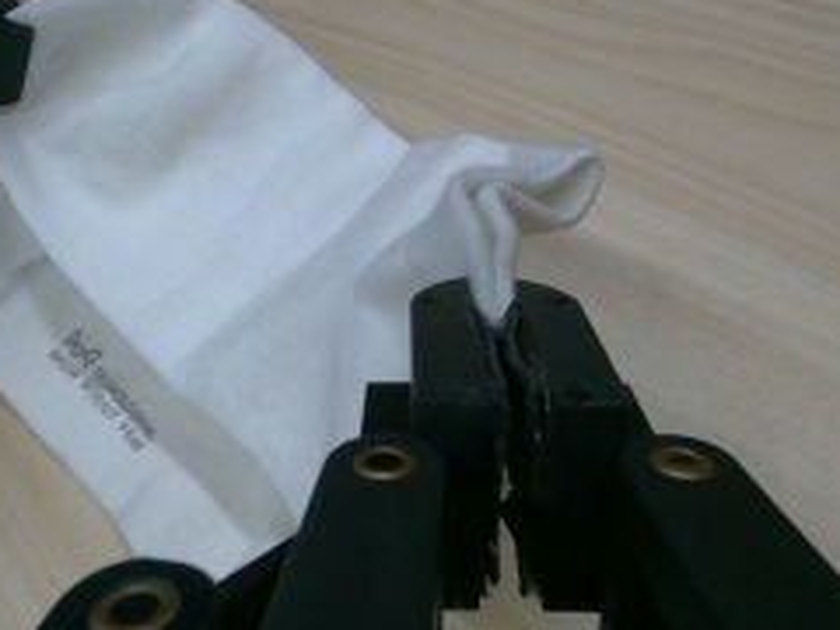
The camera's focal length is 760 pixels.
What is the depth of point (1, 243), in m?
0.23
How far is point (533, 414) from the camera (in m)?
0.08
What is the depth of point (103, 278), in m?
0.18
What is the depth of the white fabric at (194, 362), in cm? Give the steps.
Physical size ≈ 12.1 cm
Endpoints: (123, 531), (319, 70)
Size in pixels = √((319 - 123)² + (531 - 70)²) = 501 px
Distance from the camera = focal length · physical size / size in pixels = 760 · 12.1 / 501 = 18.4 cm
